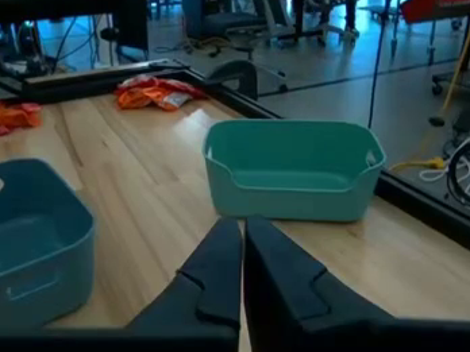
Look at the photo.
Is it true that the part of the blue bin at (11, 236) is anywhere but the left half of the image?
no
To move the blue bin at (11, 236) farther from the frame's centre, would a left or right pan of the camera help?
right
